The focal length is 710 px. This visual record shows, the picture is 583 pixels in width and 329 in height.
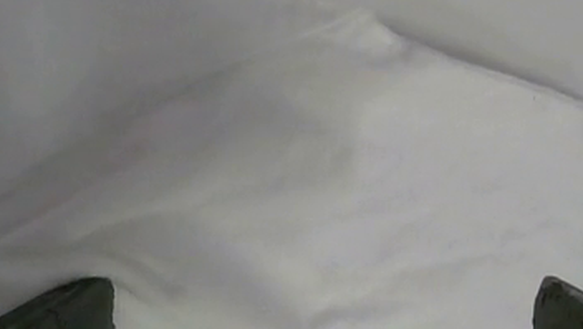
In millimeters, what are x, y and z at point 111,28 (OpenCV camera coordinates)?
(-35, -26, 141)

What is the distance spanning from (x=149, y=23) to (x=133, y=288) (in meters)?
0.06

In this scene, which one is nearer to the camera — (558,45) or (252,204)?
(252,204)

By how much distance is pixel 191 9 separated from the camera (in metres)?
0.15

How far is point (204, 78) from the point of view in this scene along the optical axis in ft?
0.51

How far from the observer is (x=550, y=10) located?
8.59 inches

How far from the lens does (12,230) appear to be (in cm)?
13.8

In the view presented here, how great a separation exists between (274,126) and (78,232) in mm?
50

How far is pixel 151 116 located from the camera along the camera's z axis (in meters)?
0.15

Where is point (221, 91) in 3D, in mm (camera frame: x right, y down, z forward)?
(-15, -16, 158)

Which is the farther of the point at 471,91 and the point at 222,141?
the point at 471,91

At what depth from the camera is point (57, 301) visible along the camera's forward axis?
124 mm

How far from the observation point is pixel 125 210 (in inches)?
5.94

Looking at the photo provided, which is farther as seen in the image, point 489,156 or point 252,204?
point 489,156

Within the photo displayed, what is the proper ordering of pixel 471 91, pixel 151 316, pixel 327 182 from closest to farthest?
pixel 151 316
pixel 327 182
pixel 471 91

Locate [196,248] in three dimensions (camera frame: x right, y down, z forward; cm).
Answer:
(-2.2, 1.9, 16.3)

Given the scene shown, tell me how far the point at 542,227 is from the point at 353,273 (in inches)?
3.37

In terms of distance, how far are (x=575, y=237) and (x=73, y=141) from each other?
19.0cm

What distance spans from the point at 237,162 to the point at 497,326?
0.13 m

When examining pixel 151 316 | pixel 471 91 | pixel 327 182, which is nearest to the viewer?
pixel 151 316

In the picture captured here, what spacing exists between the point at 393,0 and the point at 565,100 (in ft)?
0.28

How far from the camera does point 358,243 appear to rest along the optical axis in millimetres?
193

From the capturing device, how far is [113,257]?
0.498 ft
